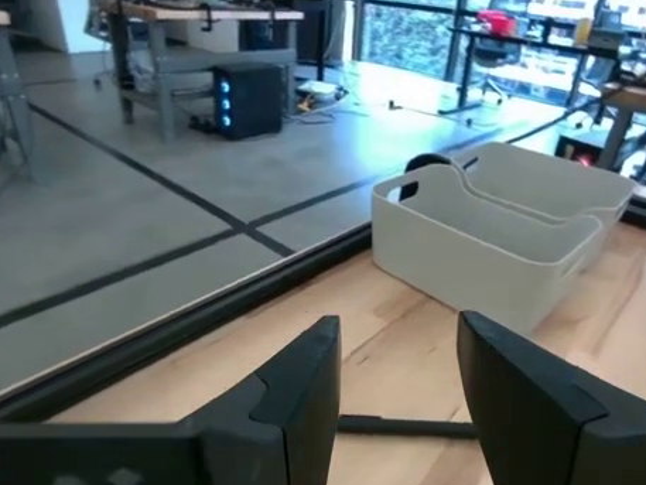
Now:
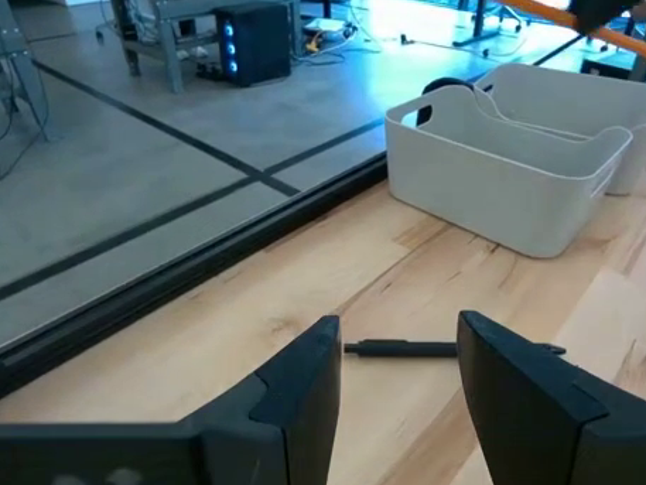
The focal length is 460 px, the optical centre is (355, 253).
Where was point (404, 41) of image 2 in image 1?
[392, 107]
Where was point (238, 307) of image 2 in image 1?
[215, 375]
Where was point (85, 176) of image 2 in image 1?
[68, 218]
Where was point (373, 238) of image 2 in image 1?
[353, 308]
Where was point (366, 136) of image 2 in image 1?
[352, 195]
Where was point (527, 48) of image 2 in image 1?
[508, 120]
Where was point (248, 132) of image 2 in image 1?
[235, 184]
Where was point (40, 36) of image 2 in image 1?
[38, 80]
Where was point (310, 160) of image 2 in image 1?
[295, 215]
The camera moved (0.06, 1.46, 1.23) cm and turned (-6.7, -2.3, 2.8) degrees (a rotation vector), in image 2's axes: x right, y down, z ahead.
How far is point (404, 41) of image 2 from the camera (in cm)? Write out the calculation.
Same point in image 1: (392, 107)
Lens distortion: small
Corrected for the turn = (392, 107) rotated by (6.7, 2.3, -2.8) degrees = (404, 42)
Shift in y = 42 - 41 = 1 px, too small to triangulate
Estimated depth ≈ 405.8 cm
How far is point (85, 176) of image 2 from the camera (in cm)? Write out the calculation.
Same point in image 1: (68, 218)
Lens distortion: small
Corrected for the turn = (68, 218) rotated by (6.7, 2.3, -2.8) degrees = (87, 178)
Shift in x = 87 - 85 = 2 px, too small to triangulate
Estimated depth ≈ 215.2 cm
